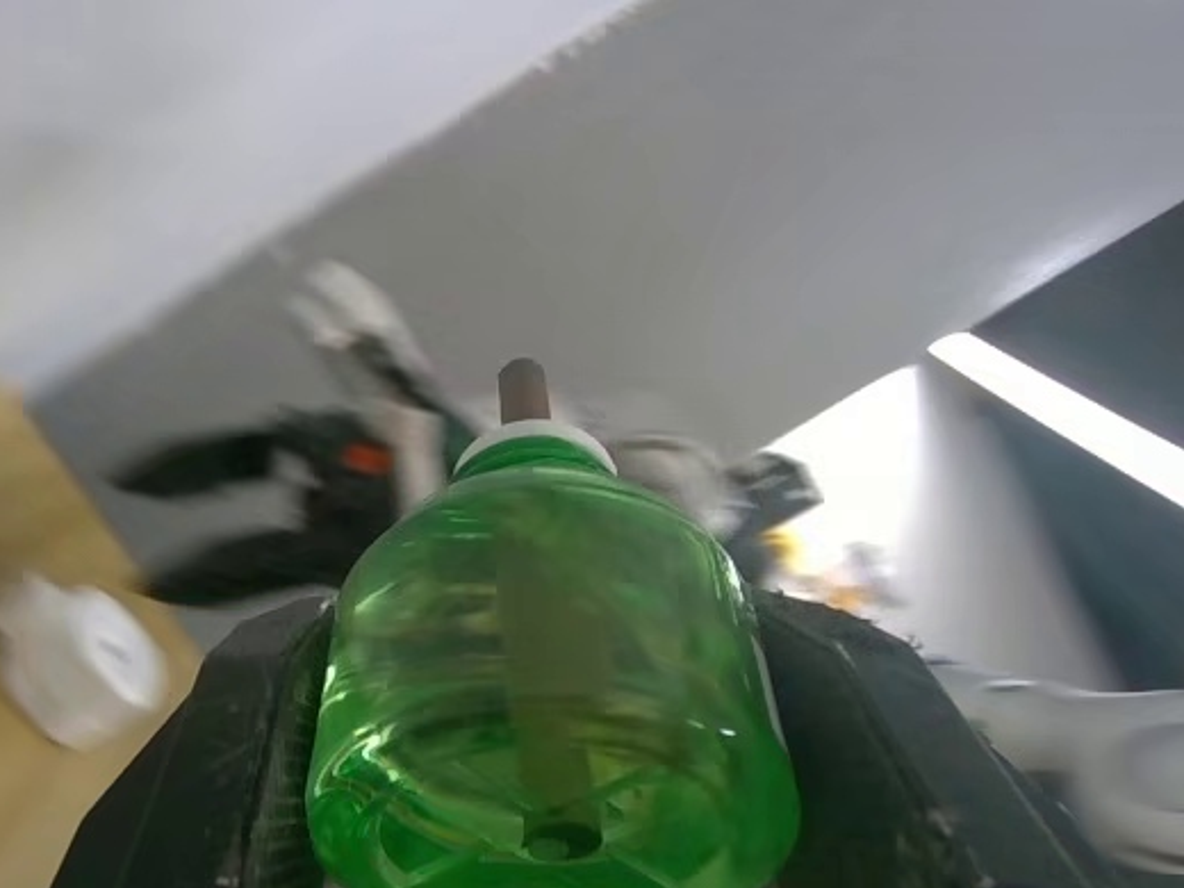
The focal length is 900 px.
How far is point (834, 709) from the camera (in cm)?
7.3
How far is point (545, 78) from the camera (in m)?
0.659
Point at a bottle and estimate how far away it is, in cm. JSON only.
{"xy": [554, 761], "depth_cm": 7.3}
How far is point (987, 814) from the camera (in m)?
0.061
